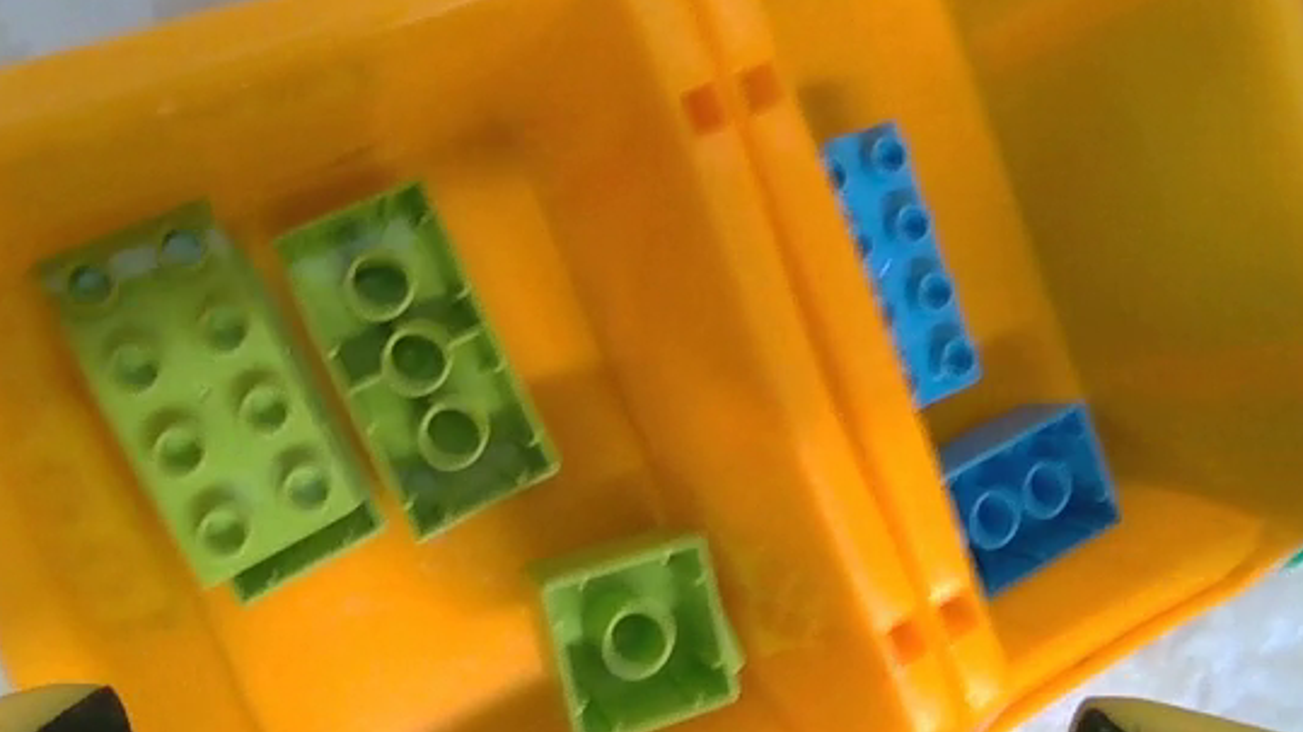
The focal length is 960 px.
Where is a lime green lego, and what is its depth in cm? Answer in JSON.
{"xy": [240, 457], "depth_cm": 16.8}
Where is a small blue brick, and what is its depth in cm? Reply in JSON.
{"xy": [869, 167], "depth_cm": 21.1}
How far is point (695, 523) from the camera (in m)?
0.201
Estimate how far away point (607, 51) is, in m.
0.152
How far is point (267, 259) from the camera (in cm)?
19.2
